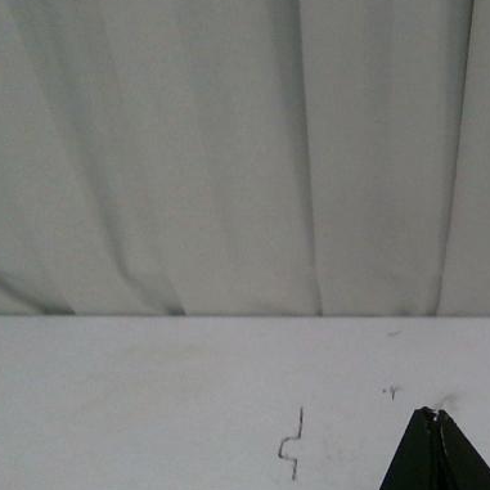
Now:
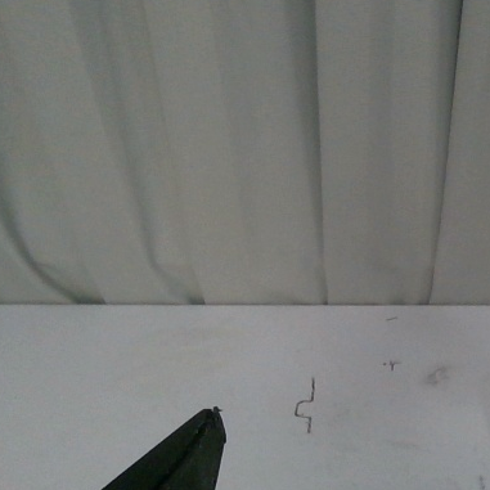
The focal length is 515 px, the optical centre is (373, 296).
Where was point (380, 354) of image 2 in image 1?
[379, 378]
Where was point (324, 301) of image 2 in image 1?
[318, 312]
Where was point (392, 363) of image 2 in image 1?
[393, 389]
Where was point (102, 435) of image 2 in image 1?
[53, 481]
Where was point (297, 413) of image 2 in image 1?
[281, 454]
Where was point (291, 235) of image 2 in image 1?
[277, 241]
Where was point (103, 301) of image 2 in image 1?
[72, 312]
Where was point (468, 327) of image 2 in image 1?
[481, 344]
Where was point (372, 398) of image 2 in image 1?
[368, 434]
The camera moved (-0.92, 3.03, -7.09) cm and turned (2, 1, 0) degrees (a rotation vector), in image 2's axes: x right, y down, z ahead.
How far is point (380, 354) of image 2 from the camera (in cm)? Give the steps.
In image 1: (379, 378)
Lens distortion: small
With the camera's turn undone = (379, 378) rotated by (-2, -1, 0) degrees = (370, 397)
Disparity in y = 397 - 354 = 43 px
Pixels from centre = 397 - 296 = 101 px
Depth = (focal length × move down - pixels from centre × move ahead) / disparity = (515 × 3.03 - 101 × (-7.09)) / 43 = (1560.45 - (-716.09)) / 43 = 2276.54 / 43 = 52.9 cm
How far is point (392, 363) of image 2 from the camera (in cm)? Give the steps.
In image 1: (393, 389)
Lens distortion: small
With the camera's turn undone = (393, 389) rotated by (-2, -1, 0) degrees = (384, 408)
Disparity in y = 408 - 363 = 45 px
Pixels from centre = 408 - 296 = 112 px
Depth = (focal length × move down - pixels from centre × move ahead) / disparity = (515 × 3.03 - 112 × (-7.09)) / 45 = (1560.45 - (-794.08)) / 45 = 2354.53 / 45 = 52.3 cm
